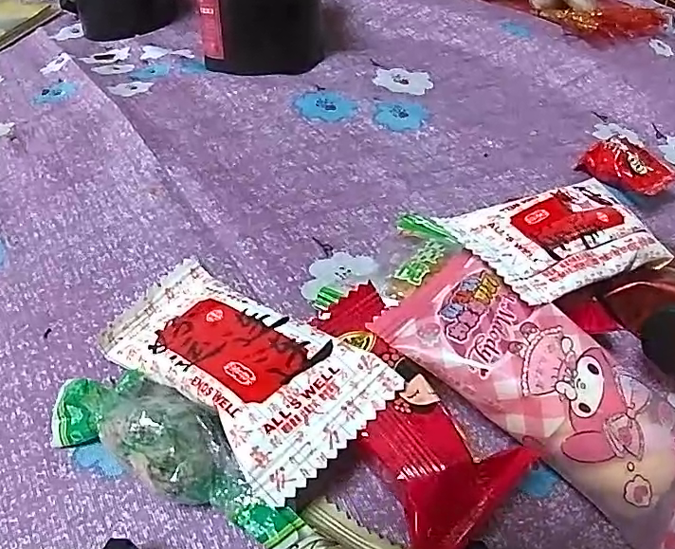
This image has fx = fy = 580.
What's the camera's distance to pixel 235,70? 252 millimetres
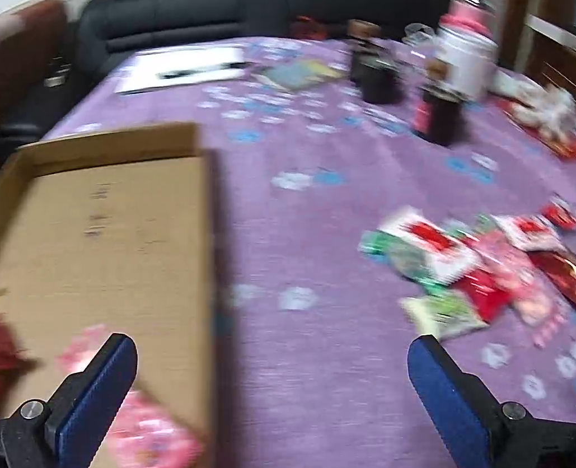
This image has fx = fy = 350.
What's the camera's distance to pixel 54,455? 51 millimetres
